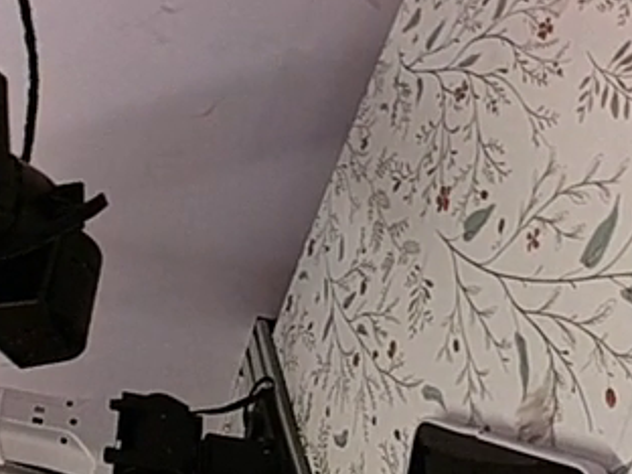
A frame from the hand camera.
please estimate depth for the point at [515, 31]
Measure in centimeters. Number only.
39.8
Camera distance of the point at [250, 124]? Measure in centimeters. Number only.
70.3
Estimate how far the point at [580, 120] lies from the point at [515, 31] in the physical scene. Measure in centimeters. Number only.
10.6
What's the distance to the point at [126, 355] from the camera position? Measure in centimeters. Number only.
78.0
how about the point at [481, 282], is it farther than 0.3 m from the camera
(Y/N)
Y
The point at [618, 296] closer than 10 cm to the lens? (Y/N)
N
